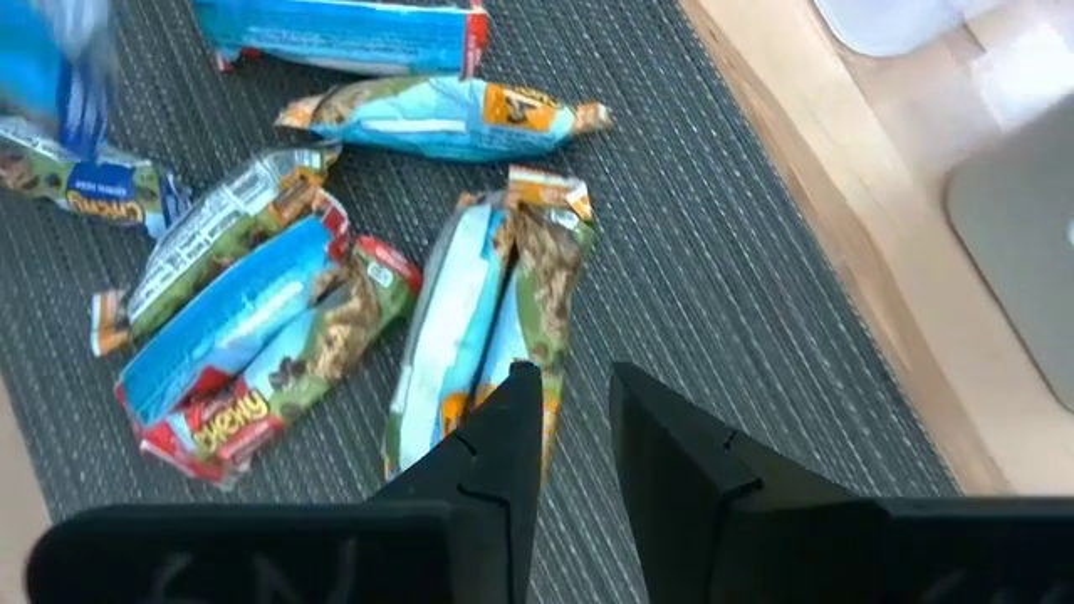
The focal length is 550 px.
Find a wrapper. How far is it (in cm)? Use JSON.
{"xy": [445, 118], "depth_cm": 22.9}
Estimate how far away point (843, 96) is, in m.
0.240
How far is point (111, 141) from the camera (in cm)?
26.0
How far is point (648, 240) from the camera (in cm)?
23.8
